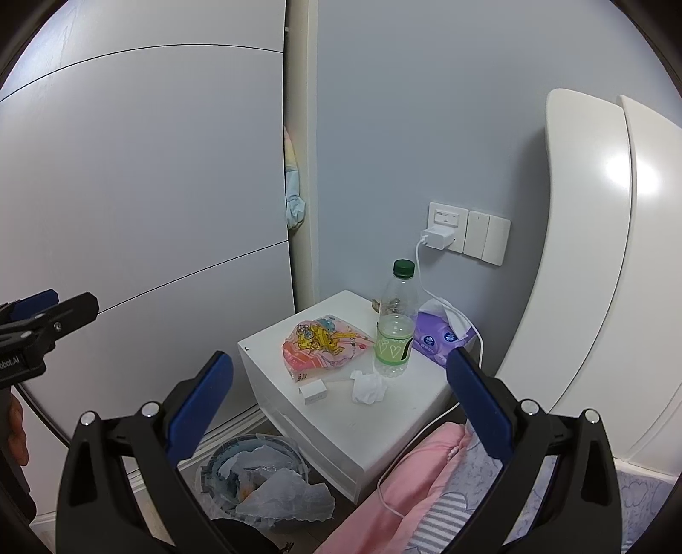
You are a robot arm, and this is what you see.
Operator: In terms of depth, which comes first from the camera: point (188, 285) or the nightstand located at (408, 409)?
Robot: The nightstand located at (408, 409).
Operator: In this picture, how far from the camera is point (213, 350)?
Robot: 62.2 cm.
Operator: Distance, the nightstand located at (408, 409) to point (401, 440)?
Robot: 5.4 cm.
Operator: If I'm looking through this camera, how far away is point (401, 440)?
Robot: 35.6 cm.
Operator: Give an estimate of the distance between point (314, 88) and point (221, 94).
Robot: 23.8 cm.
